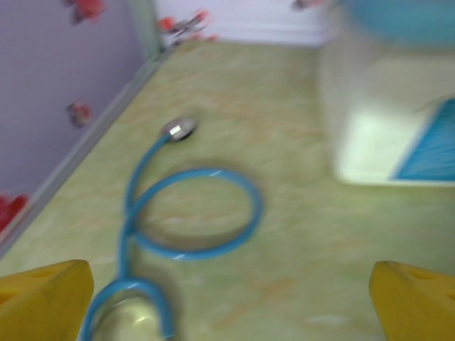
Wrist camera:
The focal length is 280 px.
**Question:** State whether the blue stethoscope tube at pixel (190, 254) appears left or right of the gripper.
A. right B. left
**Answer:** B

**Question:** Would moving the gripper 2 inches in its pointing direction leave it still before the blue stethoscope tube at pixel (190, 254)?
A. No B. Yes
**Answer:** B

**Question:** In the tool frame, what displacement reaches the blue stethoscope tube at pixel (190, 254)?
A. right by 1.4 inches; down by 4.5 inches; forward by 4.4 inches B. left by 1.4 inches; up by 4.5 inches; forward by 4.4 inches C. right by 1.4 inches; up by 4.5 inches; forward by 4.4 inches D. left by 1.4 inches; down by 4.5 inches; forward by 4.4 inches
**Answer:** D

